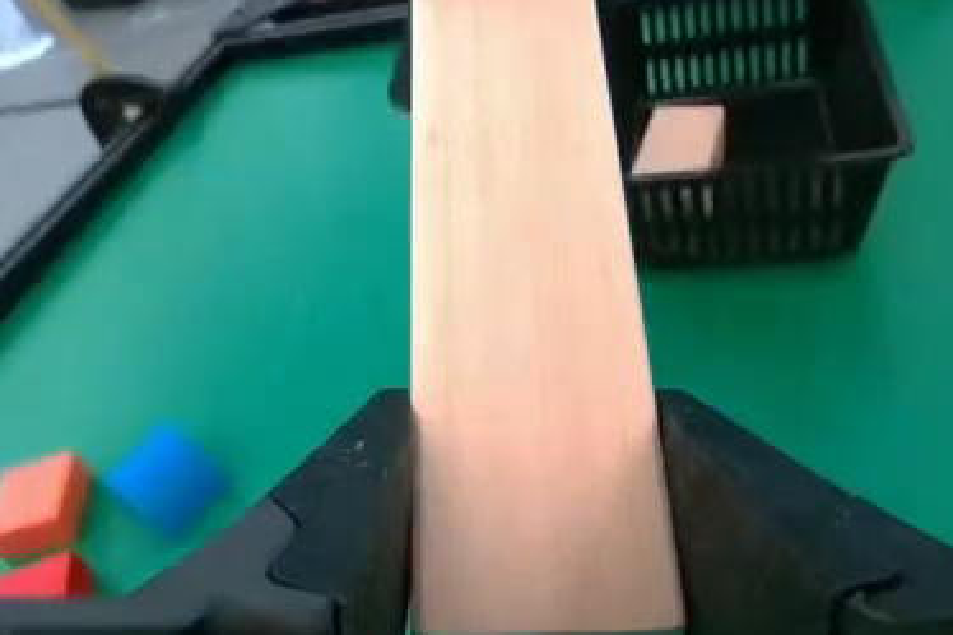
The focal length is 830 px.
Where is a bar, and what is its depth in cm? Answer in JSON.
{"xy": [526, 269], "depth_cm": 10.6}
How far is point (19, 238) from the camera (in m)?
0.459
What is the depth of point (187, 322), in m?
0.380
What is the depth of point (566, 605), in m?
0.086
